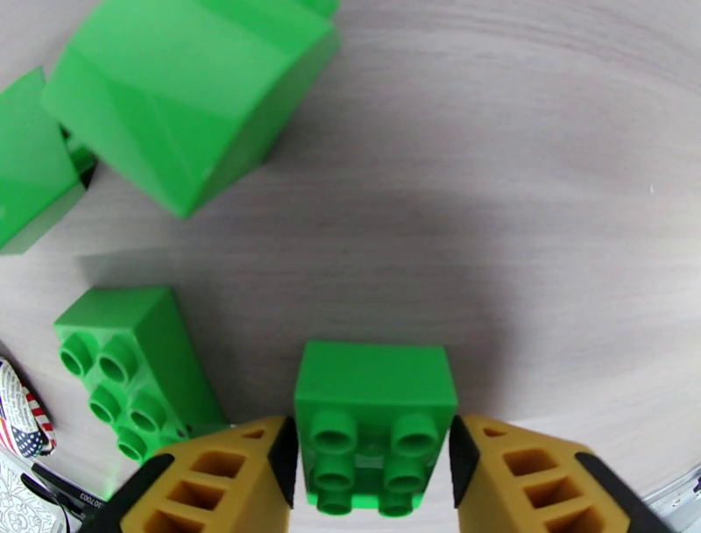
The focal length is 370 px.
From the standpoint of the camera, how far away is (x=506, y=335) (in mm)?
80

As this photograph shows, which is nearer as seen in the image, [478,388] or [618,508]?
[618,508]

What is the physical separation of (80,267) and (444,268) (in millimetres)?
91

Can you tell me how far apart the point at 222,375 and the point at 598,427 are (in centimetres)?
12.4

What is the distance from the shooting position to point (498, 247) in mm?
72

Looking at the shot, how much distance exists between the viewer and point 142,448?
0.072 m

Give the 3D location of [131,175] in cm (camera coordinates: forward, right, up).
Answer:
(3.7, -2.7, 1.0)

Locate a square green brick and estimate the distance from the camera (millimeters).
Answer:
(375, 422), 66 millimeters

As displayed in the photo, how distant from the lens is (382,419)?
6.6 cm

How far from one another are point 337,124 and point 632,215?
70mm

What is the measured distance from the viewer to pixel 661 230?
0.228ft

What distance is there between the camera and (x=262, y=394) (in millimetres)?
88

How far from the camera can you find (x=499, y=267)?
74 millimetres

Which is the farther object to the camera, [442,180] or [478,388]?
[478,388]

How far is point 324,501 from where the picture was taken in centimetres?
7.5

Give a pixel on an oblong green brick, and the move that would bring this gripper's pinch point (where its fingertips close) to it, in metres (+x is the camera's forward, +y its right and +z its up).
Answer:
(131, 378), offset (-0.029, -0.049, 0.024)

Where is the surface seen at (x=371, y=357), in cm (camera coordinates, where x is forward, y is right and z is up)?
(7.6, 0.2, -2.0)

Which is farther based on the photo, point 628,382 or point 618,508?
point 628,382

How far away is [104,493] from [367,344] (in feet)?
0.633
